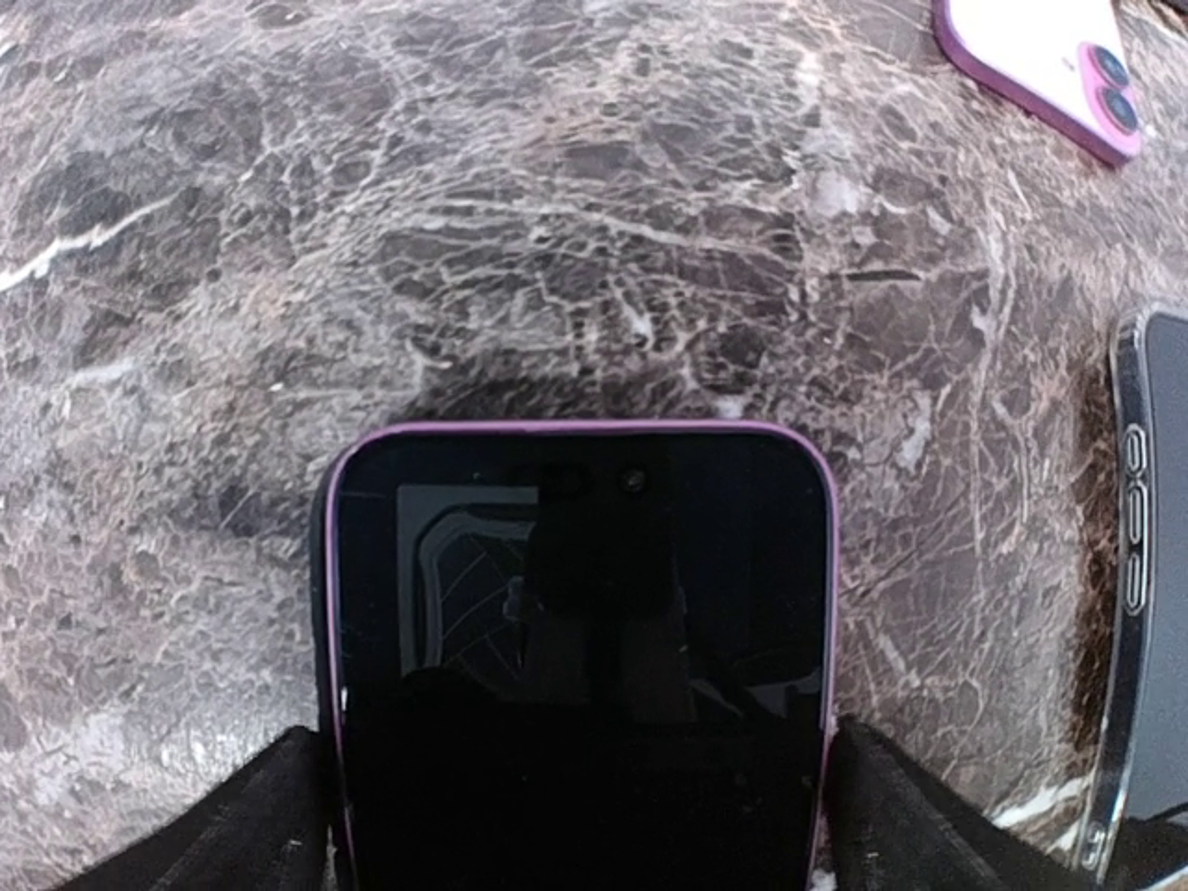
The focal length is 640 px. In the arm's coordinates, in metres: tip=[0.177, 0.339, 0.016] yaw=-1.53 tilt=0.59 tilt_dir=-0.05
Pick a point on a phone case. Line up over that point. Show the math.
Phone case: at (323, 555)
Going straight down, the gripper lands at: (579, 770)
Gap right in the picture ≈ -0.037 m
Gap up in the picture ≈ 0.036 m
Picture right, in the arm's axes = (cos(yaw), sin(yaw)) = (cos(-1.53), sin(-1.53)) = (0.041, -0.999)
Picture up, in the arm's axes = (-sin(yaw), cos(yaw)) = (0.999, 0.041)
Move = gap right × picture right + gap up × picture up = -0.037 × (0.041, -0.999) + 0.036 × (0.999, 0.041) = (0.034, 0.038) m
Goal = tip + move = (0.177, 0.339) + (0.034, 0.038) = (0.211, 0.377) m
Distance to move = √(0.034² + 0.038²) = 0.051 m
Lined up before moving (within 0.02 m)? 0.051 ≥ 0.02, so no
